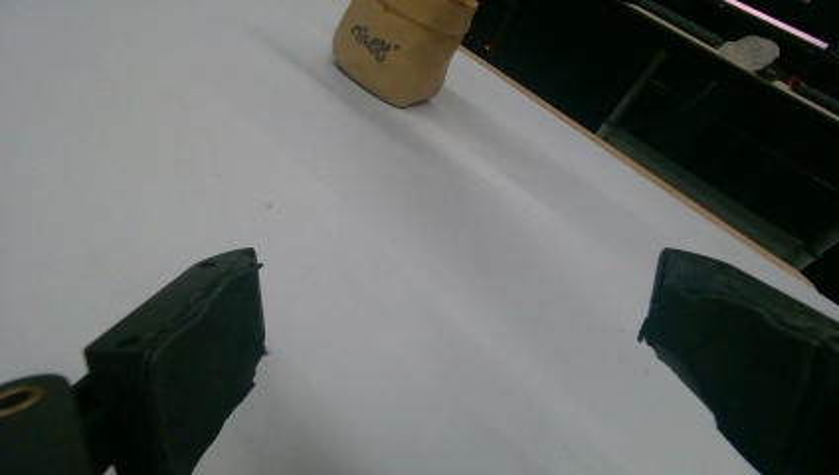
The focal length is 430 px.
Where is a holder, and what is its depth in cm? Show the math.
Location: (398, 48)
Endpoints: (333, 53), (454, 53)
Apparent span = 454 - 333 = 121 px
Physical span ≈ 8.6 cm
Distance = focal length · physical span / apparent span = 430 · 8.6 / 121 = 30.6 cm
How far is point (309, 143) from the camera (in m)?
0.233
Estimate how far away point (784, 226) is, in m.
1.454
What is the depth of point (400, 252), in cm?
19.7
